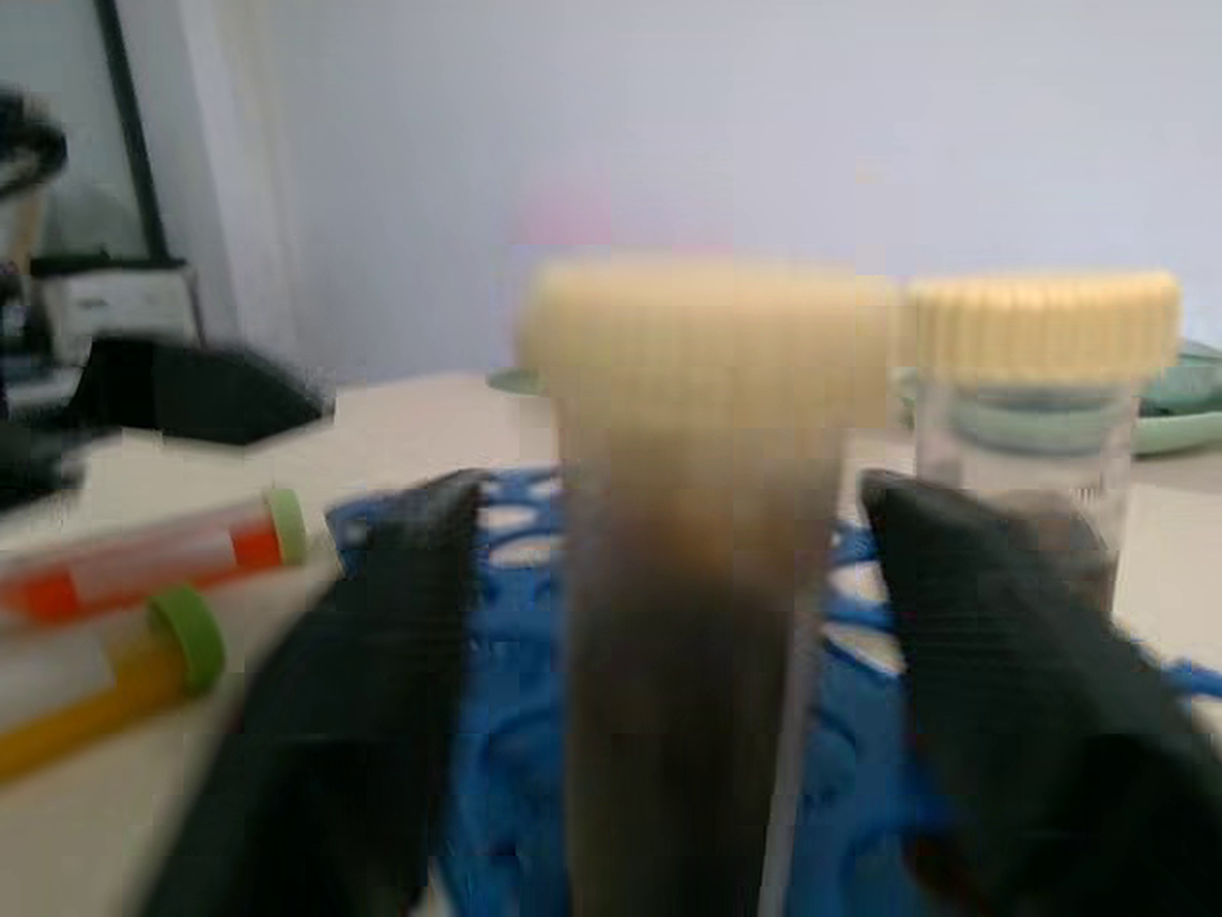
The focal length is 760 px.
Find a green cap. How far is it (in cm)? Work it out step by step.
Position in the image: (180, 610)
Opposite edges: (169, 591), (213, 682)
Span in pixels = sqrt((213 - 169)^2 + (682 - 591)^2) = 101 px
True span: about 3.1 cm
Distance = focal length * true span / span in pixels = 760 * 3.1 / 101 = 23.3 cm
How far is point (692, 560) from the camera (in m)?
0.07
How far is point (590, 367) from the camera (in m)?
0.07
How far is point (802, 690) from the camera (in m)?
0.08
